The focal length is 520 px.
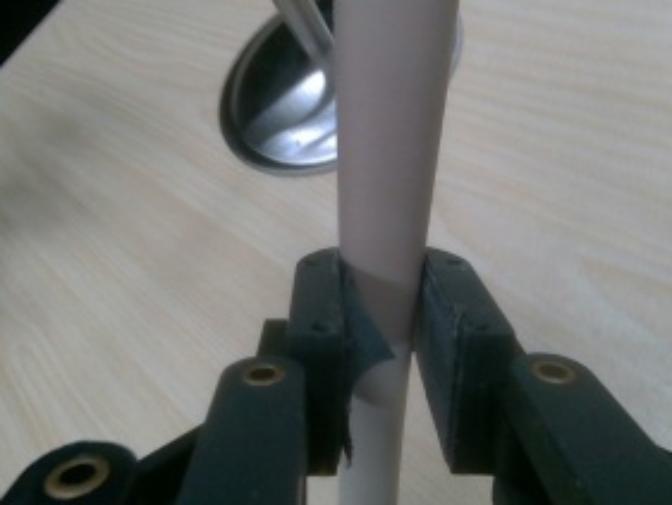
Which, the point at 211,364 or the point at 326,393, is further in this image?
the point at 211,364

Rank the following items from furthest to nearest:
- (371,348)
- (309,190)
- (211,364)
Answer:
(309,190), (211,364), (371,348)

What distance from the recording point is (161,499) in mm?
61

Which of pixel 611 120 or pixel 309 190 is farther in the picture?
pixel 309 190

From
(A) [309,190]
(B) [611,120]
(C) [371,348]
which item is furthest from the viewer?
(A) [309,190]

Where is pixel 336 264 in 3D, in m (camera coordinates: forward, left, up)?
(0.096, 0.000, -0.002)

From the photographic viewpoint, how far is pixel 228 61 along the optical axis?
13.62 inches

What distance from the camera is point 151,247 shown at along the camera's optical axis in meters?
0.296

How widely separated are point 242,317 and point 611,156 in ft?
0.583

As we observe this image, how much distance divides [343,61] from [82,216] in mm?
311

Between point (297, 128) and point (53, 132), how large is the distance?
22.2 cm

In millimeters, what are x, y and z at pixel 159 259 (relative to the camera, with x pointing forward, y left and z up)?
(290, 99, -4)

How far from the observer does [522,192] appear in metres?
0.223

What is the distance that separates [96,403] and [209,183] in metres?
0.133

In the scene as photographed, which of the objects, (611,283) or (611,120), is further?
(611,120)

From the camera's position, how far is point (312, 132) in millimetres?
279

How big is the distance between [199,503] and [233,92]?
0.993 feet

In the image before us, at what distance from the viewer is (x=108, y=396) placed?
10.31 inches

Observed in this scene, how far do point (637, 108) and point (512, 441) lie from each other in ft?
0.658

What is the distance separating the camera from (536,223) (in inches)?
8.47

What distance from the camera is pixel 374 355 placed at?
8.8 cm

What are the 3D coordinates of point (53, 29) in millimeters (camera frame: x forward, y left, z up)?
(469, 257, 203)

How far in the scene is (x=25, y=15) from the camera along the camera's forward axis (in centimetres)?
62.5
